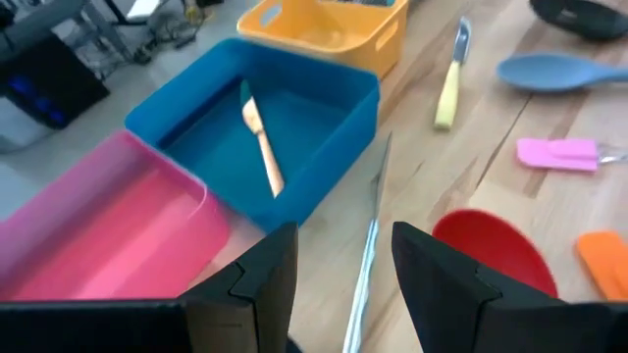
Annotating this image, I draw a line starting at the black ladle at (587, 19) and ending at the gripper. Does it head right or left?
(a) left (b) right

(a)

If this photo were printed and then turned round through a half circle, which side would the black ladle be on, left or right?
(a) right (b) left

(b)

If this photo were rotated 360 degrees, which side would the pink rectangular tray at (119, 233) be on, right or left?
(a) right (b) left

(b)

